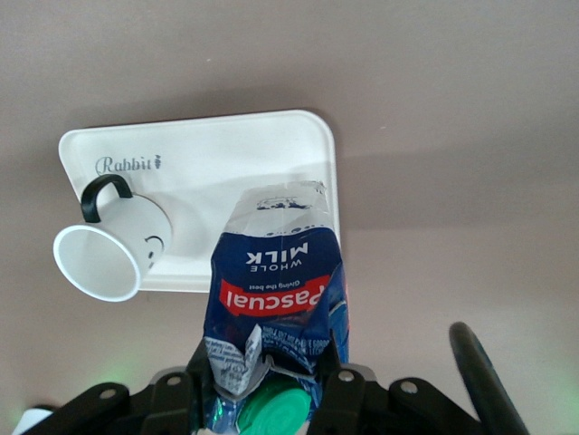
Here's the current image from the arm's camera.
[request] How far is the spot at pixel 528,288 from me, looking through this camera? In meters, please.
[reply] 0.386
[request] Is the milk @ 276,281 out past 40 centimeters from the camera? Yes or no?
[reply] No.
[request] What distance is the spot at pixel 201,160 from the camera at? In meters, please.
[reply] 0.371
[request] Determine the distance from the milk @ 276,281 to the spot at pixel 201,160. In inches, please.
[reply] 9.3
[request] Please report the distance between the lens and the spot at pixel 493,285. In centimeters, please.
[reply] 39.2
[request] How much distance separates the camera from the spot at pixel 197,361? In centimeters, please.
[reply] 13.0
